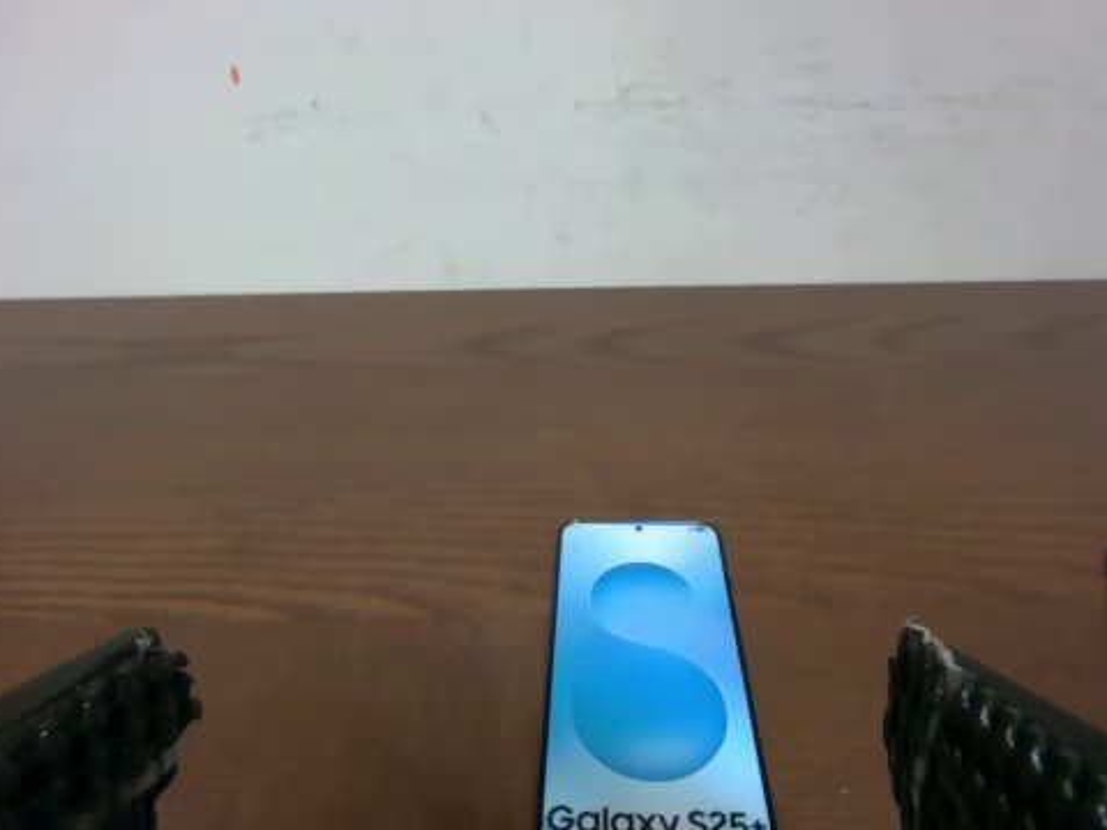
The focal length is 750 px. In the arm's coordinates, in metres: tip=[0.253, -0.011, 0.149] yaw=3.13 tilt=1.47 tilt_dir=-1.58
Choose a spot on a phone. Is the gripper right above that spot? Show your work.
Phone: at (653, 750)
Spot straight below the gripper: below the image
Error right in the image ≈ 0.036 m
Error up in the image ≈ 0.092 m
Image right, in the arm's axes = (cos(yaw), sin(yaw)) = (cos(3.13), sin(3.13)) = (-1.000, 0.012)
Image up, in the arm's axes = (-sin(yaw), cos(yaw)) = (-0.012, -1.000)
Move = error right × image right + error up × image up = 0.036 × (-1.000, 0.012) + 0.092 × (-0.012, -1.000) = (-0.037, -0.092) m
Target = tip + move = (0.253, -0.011) + (-0.037, -0.092) = (0.216, -0.103) m
Length of the move = √((-0.037)² + (-0.092)²) = 0.099 m
Lined up (within 0.02 m)? 0.099 ≥ 0.02, so no
